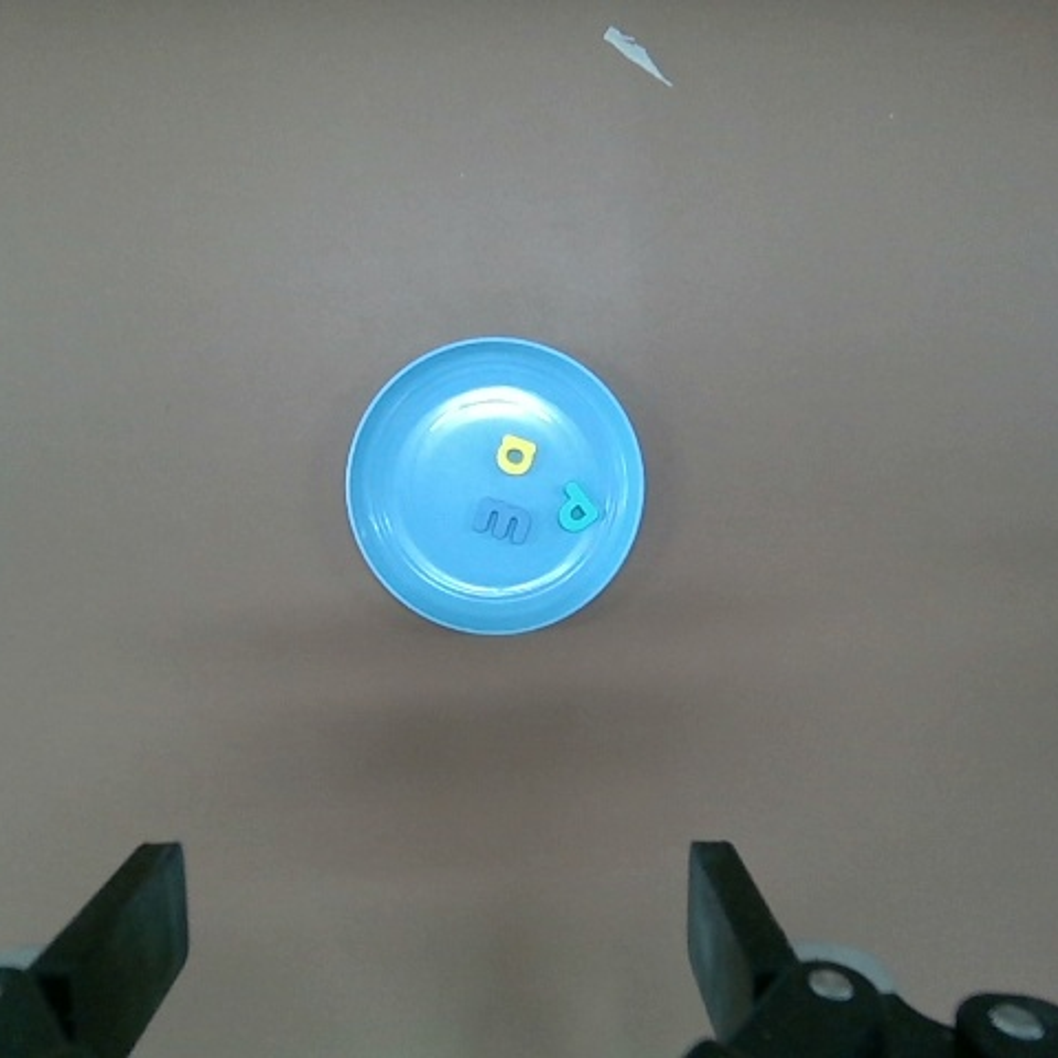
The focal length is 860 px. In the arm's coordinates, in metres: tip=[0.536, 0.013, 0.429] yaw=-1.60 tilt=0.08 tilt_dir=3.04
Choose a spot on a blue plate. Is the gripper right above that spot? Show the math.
Blue plate: at (494, 474)
Where the gripper would land: (482, 524)
Error right in the picture ≈ 0.009 m
Error up in the picture ≈ 0.033 m
Picture right, in the arm's axes = (cos(yaw), sin(yaw)) = (cos(-1.60), sin(-1.60)) = (-0.029, -1.000)
Picture up, in the arm's axes = (-sin(yaw), cos(yaw)) = (1.000, -0.029)
Move = error right × picture right + error up × picture up = 0.009 × (-0.029, -1.000) + 0.033 × (1.000, -0.029) = (0.033, -0.010) m
Goal = tip + move = (0.536, 0.013) + (0.033, -0.010) = (0.569, 0.003) m
Distance to move = √(0.033² + (-0.010)²) = 0.034 m
Lined up (within 0.02 m)? 0.034 ≥ 0.02, so no
